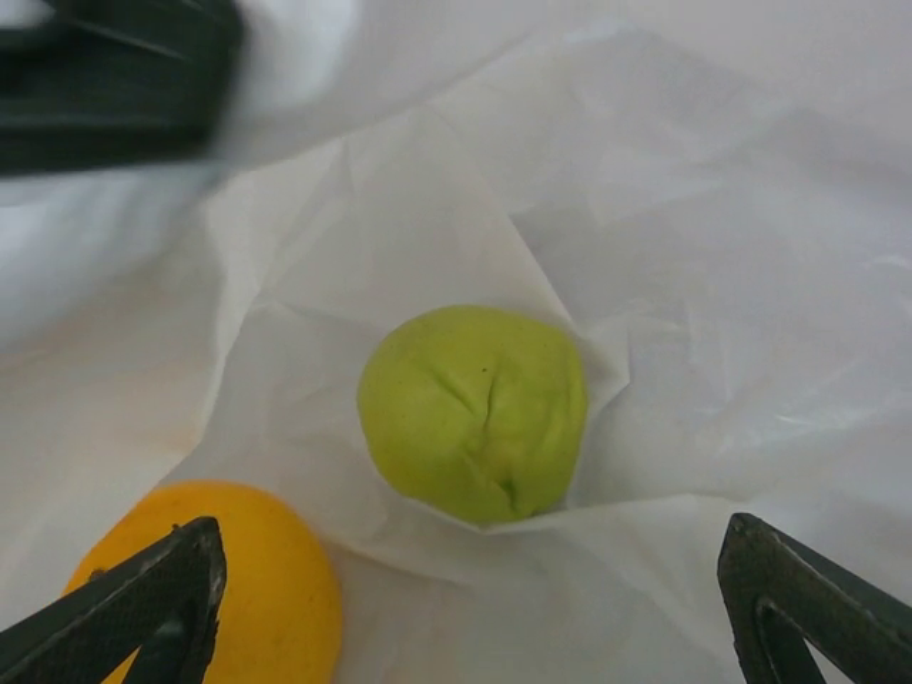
Q1. Which direction, right or left, must x grow across the image so that the orange fruit at pixel [277, 586] gets a smaller x than the green fruit at pixel [473, 413]?
A1. right

Q2. In a left-right mirrored copy of the photo, which side of the green fruit at pixel [473, 413] is the orange fruit at pixel [277, 586] on, left or right?
A2. right

